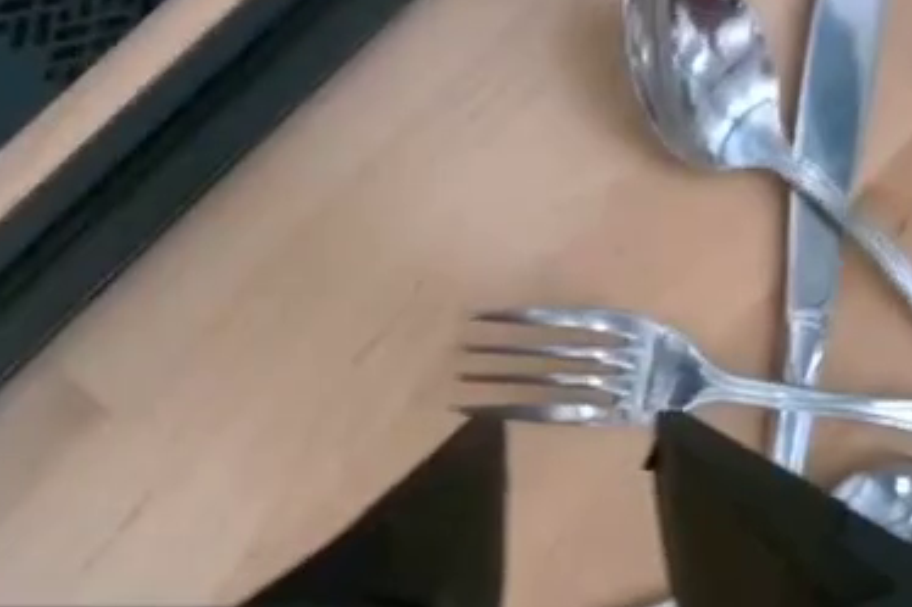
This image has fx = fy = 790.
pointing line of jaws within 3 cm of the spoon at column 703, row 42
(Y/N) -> N
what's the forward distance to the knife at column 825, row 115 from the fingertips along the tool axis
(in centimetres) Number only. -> 11
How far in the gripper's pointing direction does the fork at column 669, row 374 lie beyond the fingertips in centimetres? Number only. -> 8
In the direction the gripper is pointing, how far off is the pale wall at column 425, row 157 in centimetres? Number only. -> Not in this picture
